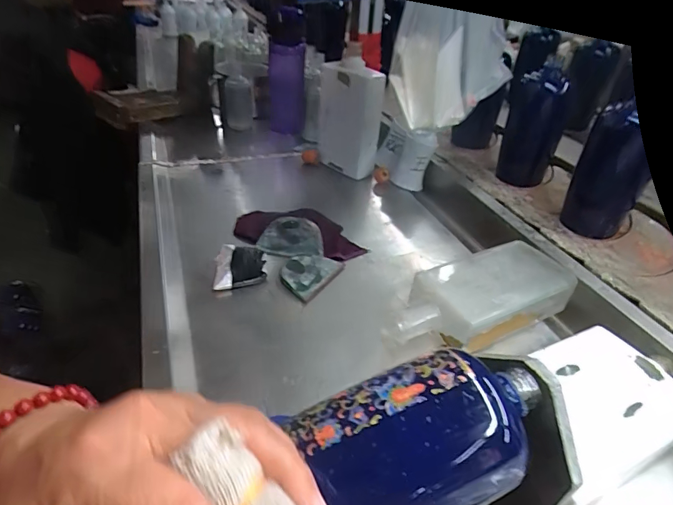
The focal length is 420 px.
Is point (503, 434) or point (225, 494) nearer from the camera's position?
point (225, 494)

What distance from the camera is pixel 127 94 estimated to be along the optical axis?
0.97 meters

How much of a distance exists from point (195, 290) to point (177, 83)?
81.1cm

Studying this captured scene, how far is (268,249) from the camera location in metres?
0.54

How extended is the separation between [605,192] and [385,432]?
496 millimetres

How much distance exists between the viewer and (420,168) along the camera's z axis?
28.38 inches

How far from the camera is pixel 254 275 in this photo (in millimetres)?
495

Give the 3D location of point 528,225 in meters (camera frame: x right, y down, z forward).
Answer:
(0.265, -0.037, 0.580)

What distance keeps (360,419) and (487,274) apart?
298 mm

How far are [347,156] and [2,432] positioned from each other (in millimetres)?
768

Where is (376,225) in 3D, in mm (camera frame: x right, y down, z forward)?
(59, -39, 618)

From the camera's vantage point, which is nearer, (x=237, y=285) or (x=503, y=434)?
(x=503, y=434)

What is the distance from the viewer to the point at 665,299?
481mm

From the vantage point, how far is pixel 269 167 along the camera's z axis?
792mm

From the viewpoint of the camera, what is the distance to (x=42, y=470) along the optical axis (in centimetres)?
14.5

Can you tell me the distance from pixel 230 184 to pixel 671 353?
0.69 m

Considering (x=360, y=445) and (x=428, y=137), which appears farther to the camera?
(x=428, y=137)

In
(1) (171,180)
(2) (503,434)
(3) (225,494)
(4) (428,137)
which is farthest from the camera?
(1) (171,180)

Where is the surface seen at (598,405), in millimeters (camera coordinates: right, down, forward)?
(211, 123, 337)

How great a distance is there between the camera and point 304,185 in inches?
29.51

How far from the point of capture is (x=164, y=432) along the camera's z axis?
15.9 cm

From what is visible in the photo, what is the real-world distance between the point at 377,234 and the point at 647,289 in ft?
1.09

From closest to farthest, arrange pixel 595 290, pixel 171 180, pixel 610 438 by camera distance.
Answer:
pixel 610 438 → pixel 595 290 → pixel 171 180
